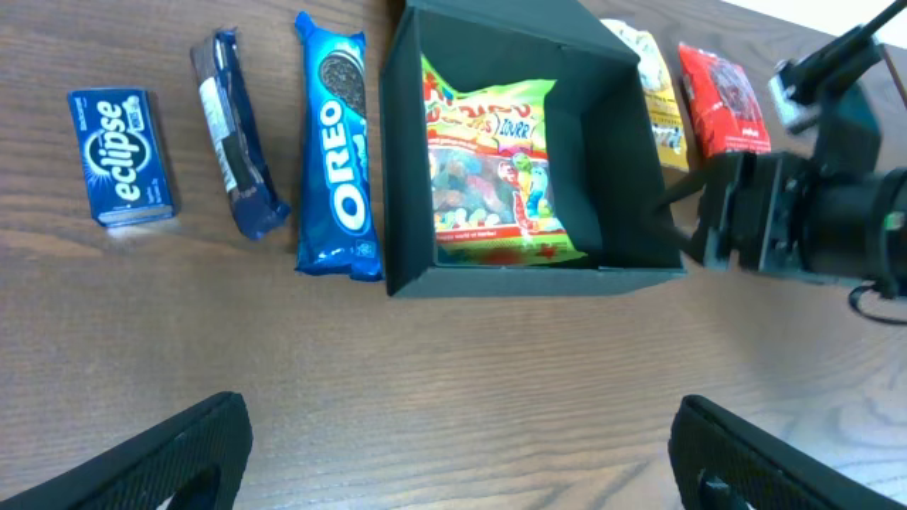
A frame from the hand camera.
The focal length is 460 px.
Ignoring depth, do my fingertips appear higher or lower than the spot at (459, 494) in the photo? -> Higher.
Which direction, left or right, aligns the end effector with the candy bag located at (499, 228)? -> Right.
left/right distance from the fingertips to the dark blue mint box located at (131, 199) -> Left: 7.1 inches.
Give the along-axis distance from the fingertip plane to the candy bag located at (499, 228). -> 9.6 inches.
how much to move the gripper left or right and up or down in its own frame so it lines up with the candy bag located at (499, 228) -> Right: 1.3 inches, down: 2.4 inches.
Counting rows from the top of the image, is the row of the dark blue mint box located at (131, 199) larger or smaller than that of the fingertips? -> Smaller.
